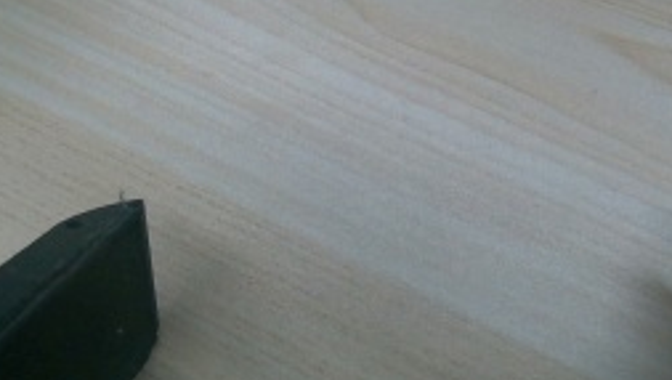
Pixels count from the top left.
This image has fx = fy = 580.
Along the camera's viewing axis, the spot at (30, 344) is 5.9 centimetres out.
From the lens, the spot at (455, 312) is about 9.7 centimetres away.
The spot at (625, 293) is at a depth of 9.6 centimetres.
Of the spot at (94, 123) and the spot at (641, 306), the one nearer the lens is the spot at (641, 306).
The spot at (173, 333) has a depth from the camera of 10.0 centimetres.
The camera is separated from the spot at (25, 219) by 11.1 centimetres.
